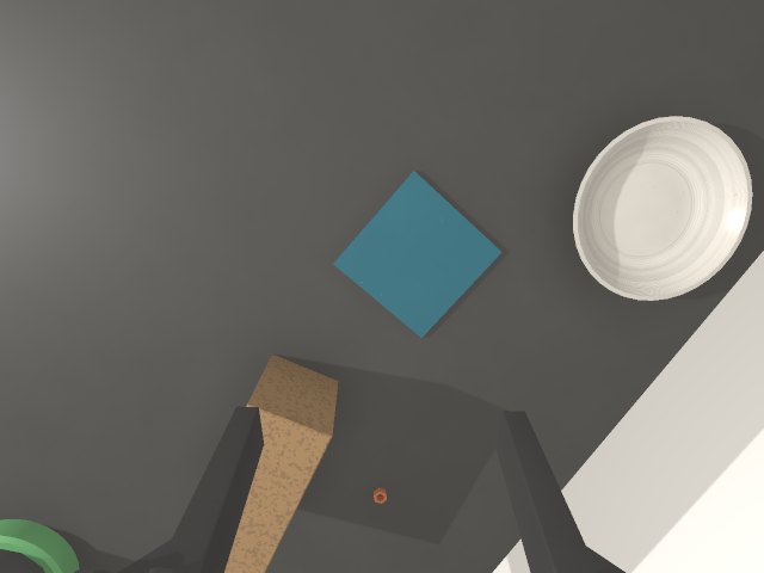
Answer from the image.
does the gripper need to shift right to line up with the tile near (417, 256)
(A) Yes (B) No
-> (A)
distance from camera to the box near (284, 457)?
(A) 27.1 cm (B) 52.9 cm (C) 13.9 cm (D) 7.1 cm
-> (A)
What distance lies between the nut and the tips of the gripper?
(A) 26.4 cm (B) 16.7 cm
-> (A)
